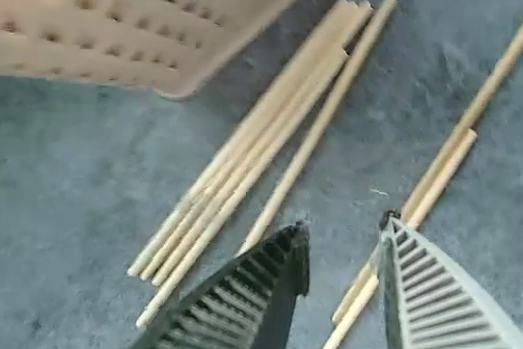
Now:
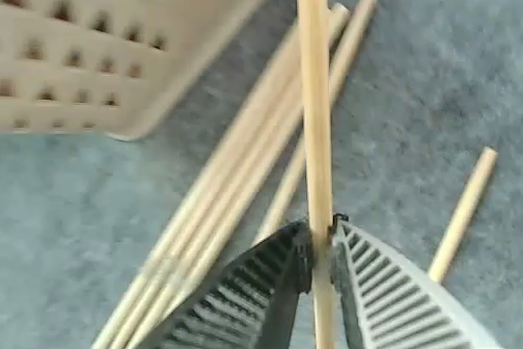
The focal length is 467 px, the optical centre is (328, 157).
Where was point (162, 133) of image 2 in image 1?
[204, 94]
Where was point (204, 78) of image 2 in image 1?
[246, 50]
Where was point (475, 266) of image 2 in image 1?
[455, 211]
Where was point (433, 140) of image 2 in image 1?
[431, 114]
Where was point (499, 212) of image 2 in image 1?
[477, 172]
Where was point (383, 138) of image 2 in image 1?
[391, 110]
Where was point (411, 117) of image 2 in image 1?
[415, 95]
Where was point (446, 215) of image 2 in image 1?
[437, 174]
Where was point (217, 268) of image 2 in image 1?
[244, 209]
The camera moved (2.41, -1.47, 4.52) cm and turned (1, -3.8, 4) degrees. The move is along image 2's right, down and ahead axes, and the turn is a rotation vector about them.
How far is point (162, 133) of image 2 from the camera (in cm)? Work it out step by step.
Match in image 1: (204, 94)
Lens distortion: small
Without the rotation = (204, 94) rotated by (-1, 3.8, -4) degrees = (233, 111)
Shift in x = 233 - 162 = 71 px
Pixels from centre = 233 - 328 = -95 px
Depth = (focal length * move right - pixels from centre * move ahead) / shift = (467 * 2.41 - (-95) * 4.52) / 71 = (1125.47 - (-429.4)) / 71 = 1554.87 / 71 = 21.9 cm
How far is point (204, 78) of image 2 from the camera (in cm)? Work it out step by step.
Match in image 1: (246, 50)
Lens distortion: small
Without the rotation = (246, 50) rotated by (-1, 3.8, -4) degrees = (271, 64)
Shift in x = 271 - 204 = 67 px
Pixels from centre = 271 - 328 = -57 px
Depth = (focal length * move right - pixels from centre * move ahead) / shift = (467 * 2.41 - (-57) * 4.52) / 67 = (1125.47 - (-257.64)) / 67 = 1383.11 / 67 = 20.6 cm
